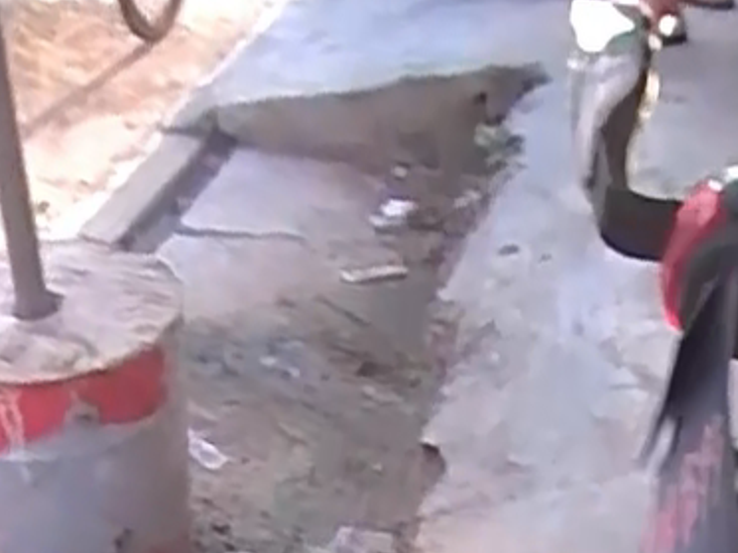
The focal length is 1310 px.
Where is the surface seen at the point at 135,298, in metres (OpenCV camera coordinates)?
(-0.273, 0.026, 1.544)

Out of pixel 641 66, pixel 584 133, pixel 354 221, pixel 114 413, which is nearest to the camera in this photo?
pixel 641 66

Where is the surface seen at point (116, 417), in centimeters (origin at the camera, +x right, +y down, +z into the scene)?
(-26.6, 14.8, 138.5)

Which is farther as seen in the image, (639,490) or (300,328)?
(300,328)

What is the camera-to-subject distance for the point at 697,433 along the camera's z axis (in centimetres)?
86.4

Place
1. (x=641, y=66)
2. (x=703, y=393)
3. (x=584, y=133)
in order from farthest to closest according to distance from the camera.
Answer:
(x=584, y=133)
(x=641, y=66)
(x=703, y=393)

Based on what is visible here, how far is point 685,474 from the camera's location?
35.83 inches

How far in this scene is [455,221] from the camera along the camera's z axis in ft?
9.025

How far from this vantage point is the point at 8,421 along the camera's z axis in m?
1.361

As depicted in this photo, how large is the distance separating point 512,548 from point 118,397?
1.451ft

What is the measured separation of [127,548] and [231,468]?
1.230ft

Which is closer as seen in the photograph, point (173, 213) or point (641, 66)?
point (641, 66)

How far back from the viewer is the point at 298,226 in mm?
2853

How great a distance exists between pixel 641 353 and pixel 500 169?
972mm

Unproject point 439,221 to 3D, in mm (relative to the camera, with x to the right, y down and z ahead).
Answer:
(146, -115, 2730)

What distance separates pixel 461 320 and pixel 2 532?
756 millimetres

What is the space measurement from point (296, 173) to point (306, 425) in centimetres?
107.1

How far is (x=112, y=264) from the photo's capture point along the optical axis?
61.39 inches

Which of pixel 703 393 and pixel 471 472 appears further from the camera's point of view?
pixel 471 472

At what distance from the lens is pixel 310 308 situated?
7.685ft

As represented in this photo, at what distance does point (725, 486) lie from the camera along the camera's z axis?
2.732 ft

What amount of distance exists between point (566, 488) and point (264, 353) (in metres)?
0.896

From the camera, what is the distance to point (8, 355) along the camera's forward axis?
53.99 inches
